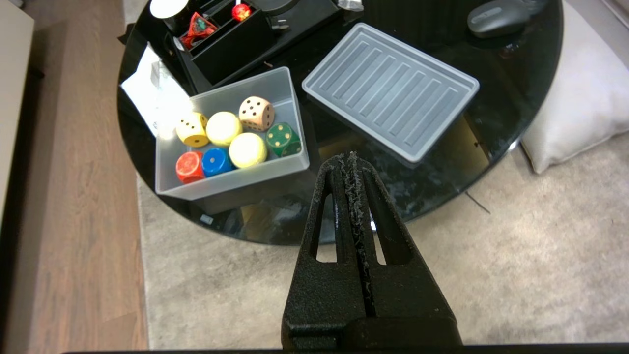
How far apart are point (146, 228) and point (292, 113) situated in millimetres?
761

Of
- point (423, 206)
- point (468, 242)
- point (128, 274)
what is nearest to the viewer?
point (423, 206)

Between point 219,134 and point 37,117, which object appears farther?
point 37,117

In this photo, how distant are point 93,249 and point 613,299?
1494 millimetres

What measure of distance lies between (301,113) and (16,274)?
1.277m

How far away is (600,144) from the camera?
0.822 meters

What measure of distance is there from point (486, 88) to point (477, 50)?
0.077 metres

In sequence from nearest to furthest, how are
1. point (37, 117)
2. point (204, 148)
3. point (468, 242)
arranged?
point (204, 148)
point (468, 242)
point (37, 117)

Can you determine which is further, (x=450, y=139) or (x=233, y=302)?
(x=233, y=302)

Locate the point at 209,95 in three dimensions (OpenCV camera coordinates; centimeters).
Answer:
(-19.0, -14.7, 55.6)

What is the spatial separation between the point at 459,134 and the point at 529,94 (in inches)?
5.04

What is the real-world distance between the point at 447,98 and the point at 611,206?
601 mm

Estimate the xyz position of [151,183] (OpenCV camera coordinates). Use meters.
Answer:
(-0.317, 0.008, 0.603)

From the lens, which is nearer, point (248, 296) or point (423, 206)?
point (423, 206)

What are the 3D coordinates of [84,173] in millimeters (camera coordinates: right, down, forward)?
(-901, -21, 1215)

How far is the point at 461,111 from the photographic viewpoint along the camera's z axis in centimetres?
51.1

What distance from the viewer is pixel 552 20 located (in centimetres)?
52.2

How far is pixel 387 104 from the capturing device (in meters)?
0.542

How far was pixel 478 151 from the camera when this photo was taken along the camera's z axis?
48.5cm

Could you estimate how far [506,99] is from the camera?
501 millimetres

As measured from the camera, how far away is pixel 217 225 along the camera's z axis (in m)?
0.546

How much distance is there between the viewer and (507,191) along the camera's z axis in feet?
2.726

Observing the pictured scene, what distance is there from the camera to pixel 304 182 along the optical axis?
1.756 ft
